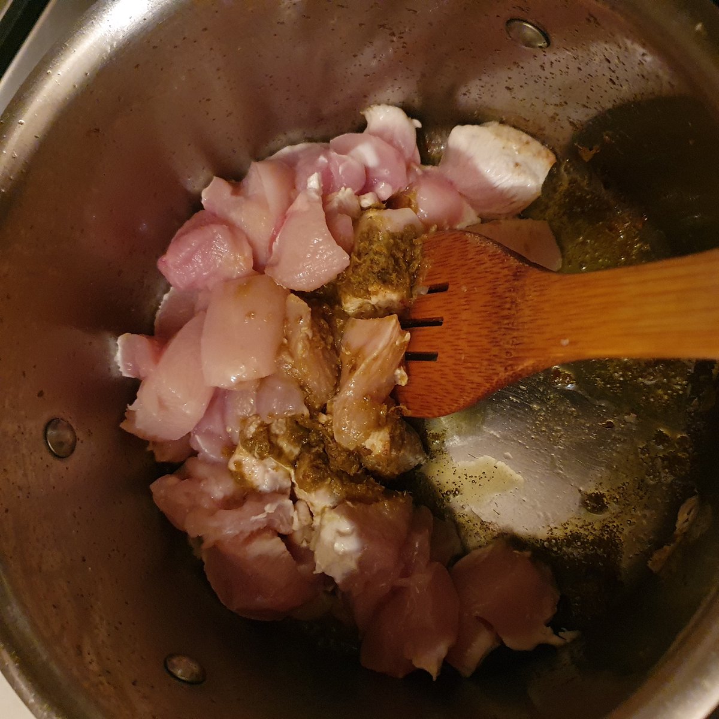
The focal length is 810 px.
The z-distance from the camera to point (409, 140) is 30.5 cm.
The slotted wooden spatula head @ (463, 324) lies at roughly 26.8 cm from the camera.
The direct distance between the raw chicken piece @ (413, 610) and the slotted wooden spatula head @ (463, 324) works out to 9.8 cm.
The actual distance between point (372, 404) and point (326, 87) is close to 11.5 cm.
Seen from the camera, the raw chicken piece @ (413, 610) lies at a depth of 27.6 cm.
